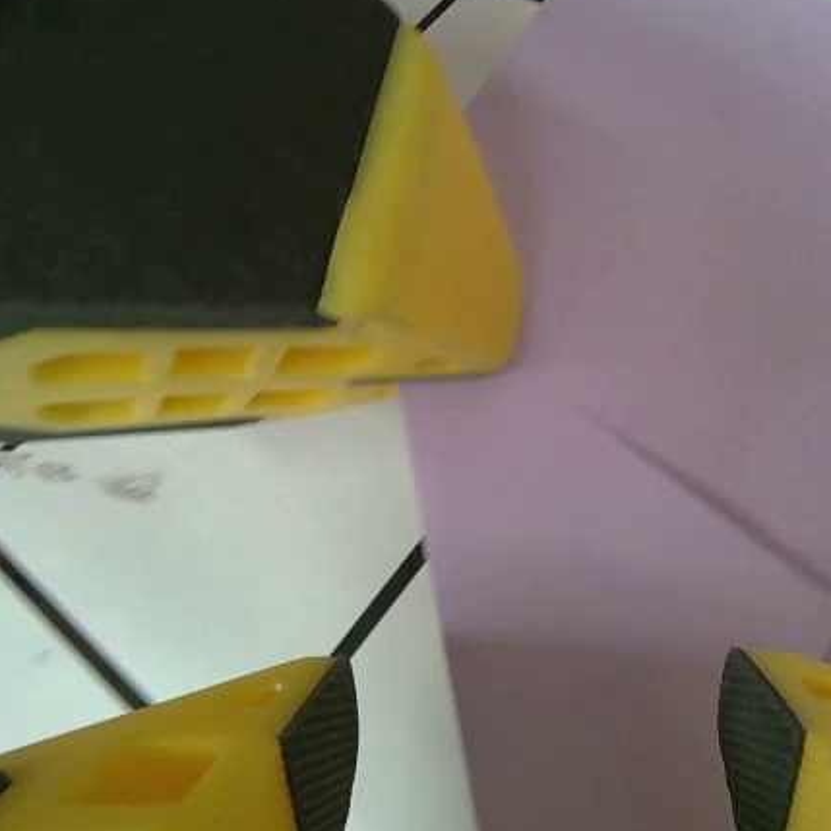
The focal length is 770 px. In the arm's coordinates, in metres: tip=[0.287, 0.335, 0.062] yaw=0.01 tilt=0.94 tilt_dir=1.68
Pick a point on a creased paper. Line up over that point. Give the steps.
Creased paper: pixel (717, 289)
Spot straight below the gripper: (578, 730)
Offset right in the picture ≈ 0.035 m
Offset up in the picture ≈ 0.090 m
Picture right, in the arm's axes = (cos(yaw), sin(yaw)) = (cos(0.01), sin(0.01)) = (1.000, 0.010)
Picture up, in the arm's axes = (-sin(yaw), cos(yaw)) = (-0.010, 1.000)
Move = offset right × picture right + offset up × picture up = 0.035 × (1.000, 0.010) + 0.090 × (-0.010, 1.000) = (0.034, 0.090) m
New position = tip + move = (0.287, 0.335) + (0.034, 0.090) = (0.321, 0.425) m
Length of the move = √(0.034² + 0.090²) = 0.096 m
Already lined up (within 0.02 m)? 0.096 ≥ 0.02, so no
